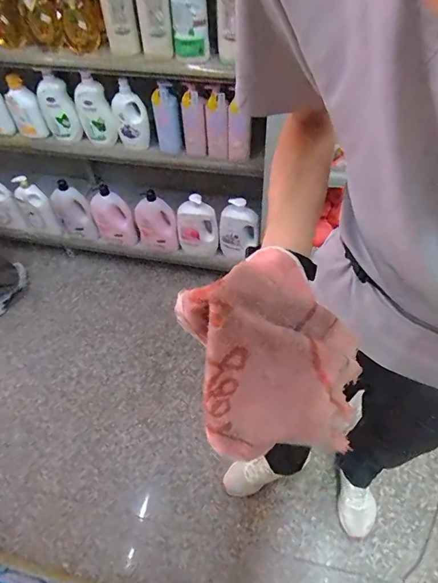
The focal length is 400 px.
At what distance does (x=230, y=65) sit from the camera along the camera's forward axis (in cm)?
111.0

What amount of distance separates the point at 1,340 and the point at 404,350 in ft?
5.13

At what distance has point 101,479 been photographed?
1.31m

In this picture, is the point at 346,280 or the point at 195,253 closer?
the point at 346,280

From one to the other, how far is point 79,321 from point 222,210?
762mm

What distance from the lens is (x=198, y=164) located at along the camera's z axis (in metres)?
1.38

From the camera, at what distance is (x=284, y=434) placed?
42.0 centimetres

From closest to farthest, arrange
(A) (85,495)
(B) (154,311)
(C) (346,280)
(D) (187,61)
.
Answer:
(C) (346,280)
(D) (187,61)
(A) (85,495)
(B) (154,311)

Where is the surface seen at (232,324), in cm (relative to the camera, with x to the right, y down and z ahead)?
(1.3, 3.2, 38.6)

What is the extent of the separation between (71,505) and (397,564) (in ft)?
3.23

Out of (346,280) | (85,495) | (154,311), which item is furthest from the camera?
(154,311)

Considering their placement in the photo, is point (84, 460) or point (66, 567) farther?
point (84, 460)

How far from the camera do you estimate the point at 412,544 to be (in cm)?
116.6

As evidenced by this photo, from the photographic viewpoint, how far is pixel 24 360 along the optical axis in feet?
5.17

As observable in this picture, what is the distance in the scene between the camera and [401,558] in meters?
1.15

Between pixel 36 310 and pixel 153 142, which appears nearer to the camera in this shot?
pixel 153 142

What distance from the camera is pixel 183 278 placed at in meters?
1.75

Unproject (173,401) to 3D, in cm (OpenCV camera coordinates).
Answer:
(-16.6, 39.7, 145.2)

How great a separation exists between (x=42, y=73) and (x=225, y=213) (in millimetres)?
731

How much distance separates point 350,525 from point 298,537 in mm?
160

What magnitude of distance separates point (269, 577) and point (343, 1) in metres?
1.33

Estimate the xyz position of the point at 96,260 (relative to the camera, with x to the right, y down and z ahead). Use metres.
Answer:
(-0.562, -0.142, 1.836)

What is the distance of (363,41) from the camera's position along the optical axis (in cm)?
26.3
